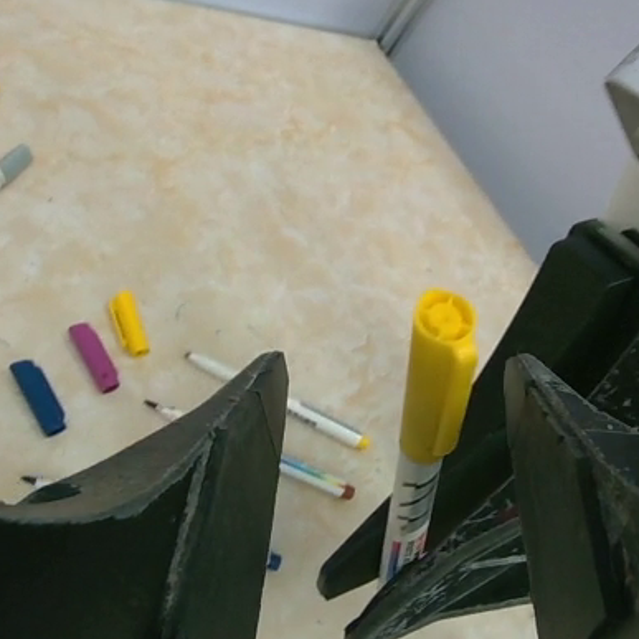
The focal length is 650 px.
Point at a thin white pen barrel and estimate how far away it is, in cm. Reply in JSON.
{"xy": [416, 478], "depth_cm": 14.6}
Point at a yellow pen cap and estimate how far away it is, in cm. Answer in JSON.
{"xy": [443, 354], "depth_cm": 11.6}
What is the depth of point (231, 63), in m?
0.617
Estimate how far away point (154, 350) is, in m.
0.387
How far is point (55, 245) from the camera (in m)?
0.392
